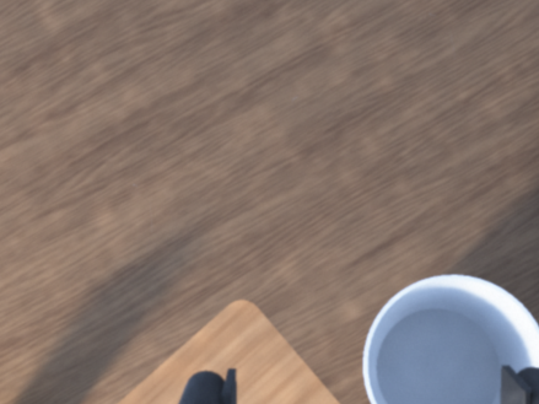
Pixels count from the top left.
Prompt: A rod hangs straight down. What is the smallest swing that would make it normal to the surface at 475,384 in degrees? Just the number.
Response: 0

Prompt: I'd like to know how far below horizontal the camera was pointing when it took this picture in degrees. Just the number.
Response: 73

